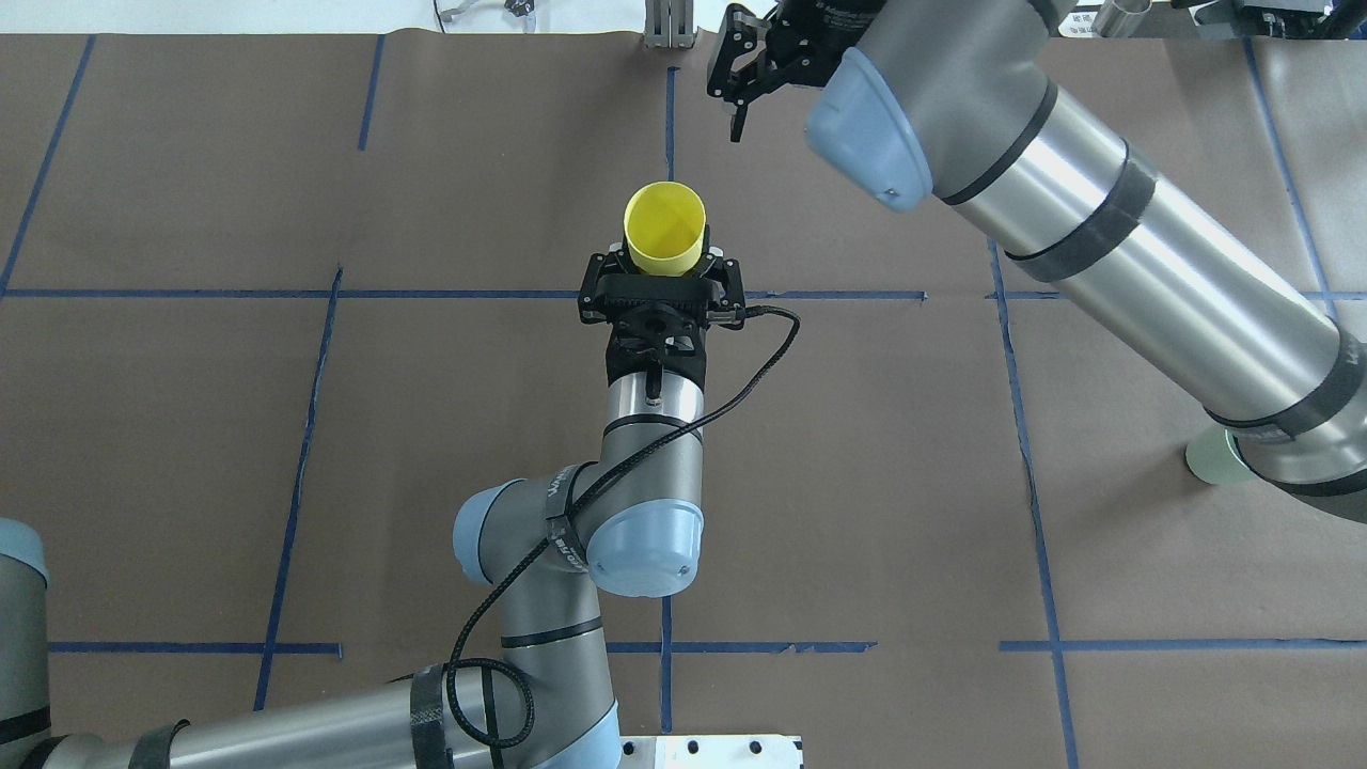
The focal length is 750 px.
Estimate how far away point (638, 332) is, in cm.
52.6
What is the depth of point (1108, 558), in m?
0.793
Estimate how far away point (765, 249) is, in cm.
92.5
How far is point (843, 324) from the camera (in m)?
0.889
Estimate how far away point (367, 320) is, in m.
0.883
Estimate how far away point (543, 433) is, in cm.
83.6
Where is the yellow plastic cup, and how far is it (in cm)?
(664, 222), 63.2 cm
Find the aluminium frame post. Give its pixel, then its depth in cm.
(669, 24), 99.2 cm
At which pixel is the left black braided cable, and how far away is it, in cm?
(467, 615), 76.4 cm
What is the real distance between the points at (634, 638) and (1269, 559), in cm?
67.6
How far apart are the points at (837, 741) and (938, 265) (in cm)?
55.2
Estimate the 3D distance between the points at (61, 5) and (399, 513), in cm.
108.3
